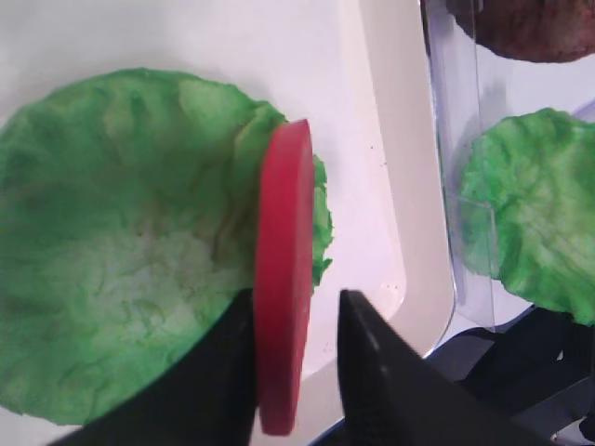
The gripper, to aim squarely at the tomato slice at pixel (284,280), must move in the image up.
